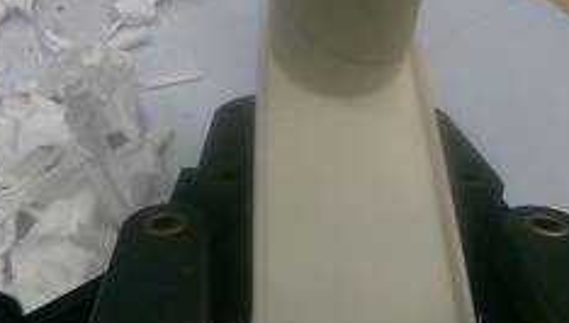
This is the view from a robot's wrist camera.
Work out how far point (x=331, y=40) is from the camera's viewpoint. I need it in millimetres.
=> It's roughly 89 mm from the lens.
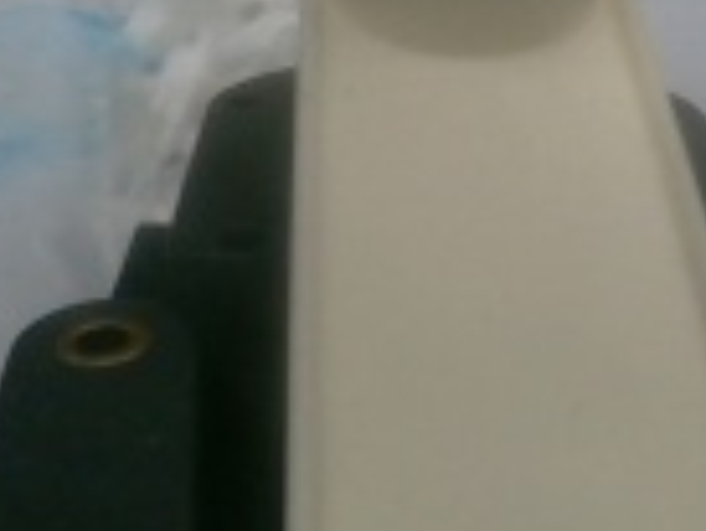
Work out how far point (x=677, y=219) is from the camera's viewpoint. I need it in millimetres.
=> It's roughly 85 mm from the lens.
